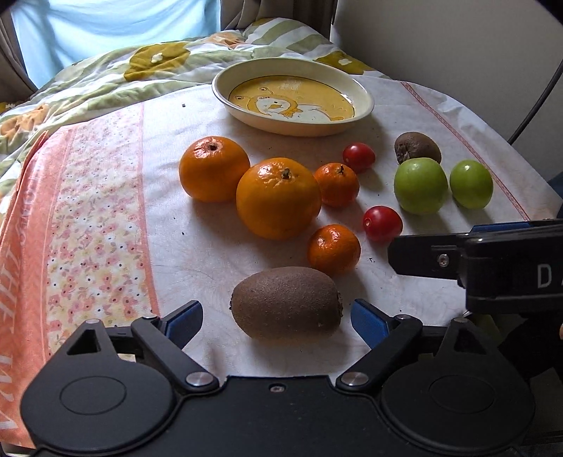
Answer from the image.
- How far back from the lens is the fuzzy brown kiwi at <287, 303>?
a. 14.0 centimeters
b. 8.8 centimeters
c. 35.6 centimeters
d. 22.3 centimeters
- a
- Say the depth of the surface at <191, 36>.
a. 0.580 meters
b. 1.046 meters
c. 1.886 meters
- b
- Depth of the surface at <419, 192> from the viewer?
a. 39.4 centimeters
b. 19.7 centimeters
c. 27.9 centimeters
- b
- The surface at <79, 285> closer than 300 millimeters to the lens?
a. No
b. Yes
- b
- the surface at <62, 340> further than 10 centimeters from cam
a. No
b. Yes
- b
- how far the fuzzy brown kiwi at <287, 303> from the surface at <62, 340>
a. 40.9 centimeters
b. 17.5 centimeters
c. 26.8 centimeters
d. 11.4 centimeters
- b
